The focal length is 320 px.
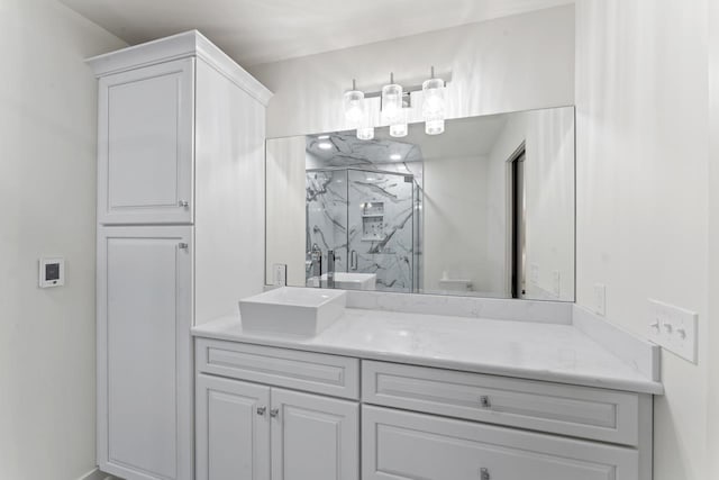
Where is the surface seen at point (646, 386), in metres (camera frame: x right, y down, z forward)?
(0.83, 0.42, 0.93)

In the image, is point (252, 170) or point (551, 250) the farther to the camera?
point (252, 170)

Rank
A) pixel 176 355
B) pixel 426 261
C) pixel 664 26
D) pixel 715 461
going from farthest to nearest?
pixel 426 261 > pixel 176 355 > pixel 664 26 > pixel 715 461

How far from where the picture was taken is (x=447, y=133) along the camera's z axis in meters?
1.73

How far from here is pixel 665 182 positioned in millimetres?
899

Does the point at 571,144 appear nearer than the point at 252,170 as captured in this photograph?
Yes

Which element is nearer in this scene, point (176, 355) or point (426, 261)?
point (176, 355)

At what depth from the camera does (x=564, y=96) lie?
1.55 meters

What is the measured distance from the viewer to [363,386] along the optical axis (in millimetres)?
1214

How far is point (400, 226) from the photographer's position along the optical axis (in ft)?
5.98

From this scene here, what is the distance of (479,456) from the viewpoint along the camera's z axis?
1.07 meters

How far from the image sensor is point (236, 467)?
1.40 meters

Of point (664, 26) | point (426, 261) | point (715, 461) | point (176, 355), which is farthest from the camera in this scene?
point (426, 261)

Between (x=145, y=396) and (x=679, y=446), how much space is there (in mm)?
2031

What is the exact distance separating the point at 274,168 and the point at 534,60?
154cm

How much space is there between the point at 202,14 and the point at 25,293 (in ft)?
5.12

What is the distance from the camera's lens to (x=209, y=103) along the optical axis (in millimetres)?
1564

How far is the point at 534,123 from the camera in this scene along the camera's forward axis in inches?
62.9

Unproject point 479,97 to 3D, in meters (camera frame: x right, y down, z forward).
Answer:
(0.63, -0.75, 1.67)

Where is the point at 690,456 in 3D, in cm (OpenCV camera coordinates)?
(84, 55, 81)

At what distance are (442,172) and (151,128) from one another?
149 cm

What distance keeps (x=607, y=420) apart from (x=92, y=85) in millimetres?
2637

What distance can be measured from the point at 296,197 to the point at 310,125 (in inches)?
17.7
